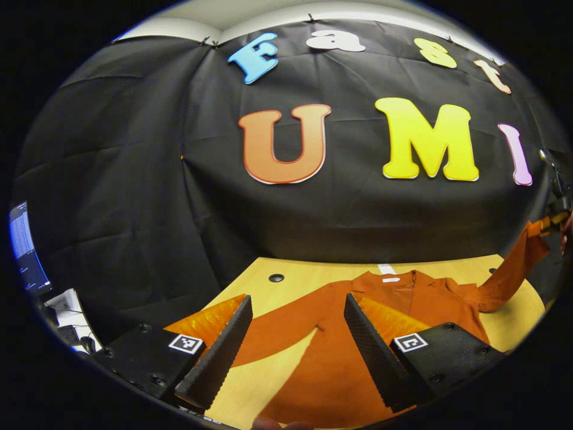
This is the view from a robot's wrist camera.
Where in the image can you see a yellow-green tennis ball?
Not found

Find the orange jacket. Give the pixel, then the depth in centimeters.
(434, 298), 14.7 centimeters

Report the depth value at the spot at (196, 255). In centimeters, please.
30.7

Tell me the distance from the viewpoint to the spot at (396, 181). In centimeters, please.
20.9

